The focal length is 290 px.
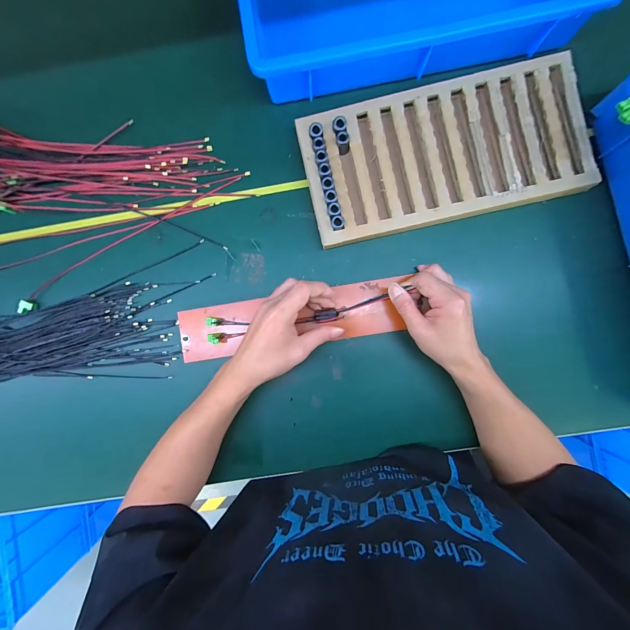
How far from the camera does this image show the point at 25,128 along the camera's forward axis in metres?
0.426

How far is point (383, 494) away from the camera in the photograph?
304mm

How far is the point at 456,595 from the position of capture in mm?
198

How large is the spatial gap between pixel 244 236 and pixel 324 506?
34.4 cm

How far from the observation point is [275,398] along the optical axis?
1.298 feet

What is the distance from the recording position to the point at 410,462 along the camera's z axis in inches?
14.48

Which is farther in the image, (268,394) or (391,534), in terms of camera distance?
(268,394)

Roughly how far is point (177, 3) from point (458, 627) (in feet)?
2.566

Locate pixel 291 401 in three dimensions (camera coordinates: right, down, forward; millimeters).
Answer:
(-33, 120, 400)

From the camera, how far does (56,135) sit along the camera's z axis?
1.414 ft

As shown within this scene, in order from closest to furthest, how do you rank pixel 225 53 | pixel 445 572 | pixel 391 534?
pixel 445 572 < pixel 391 534 < pixel 225 53

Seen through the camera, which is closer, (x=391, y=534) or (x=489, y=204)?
(x=391, y=534)

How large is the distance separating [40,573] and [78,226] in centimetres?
86.3

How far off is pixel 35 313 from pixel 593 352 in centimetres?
76.5

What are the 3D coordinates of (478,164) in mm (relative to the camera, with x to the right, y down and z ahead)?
(213, -196, 379)

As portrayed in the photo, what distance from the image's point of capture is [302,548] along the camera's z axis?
9.75 inches

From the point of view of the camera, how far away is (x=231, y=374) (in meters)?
0.339

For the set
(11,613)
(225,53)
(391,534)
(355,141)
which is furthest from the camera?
(11,613)

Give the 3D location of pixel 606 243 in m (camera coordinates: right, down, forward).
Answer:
(0.378, -0.093, 0.378)

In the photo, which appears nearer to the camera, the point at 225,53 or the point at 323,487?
the point at 323,487

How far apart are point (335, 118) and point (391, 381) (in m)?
0.354

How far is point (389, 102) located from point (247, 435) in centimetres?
47.6

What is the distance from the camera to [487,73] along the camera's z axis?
367mm
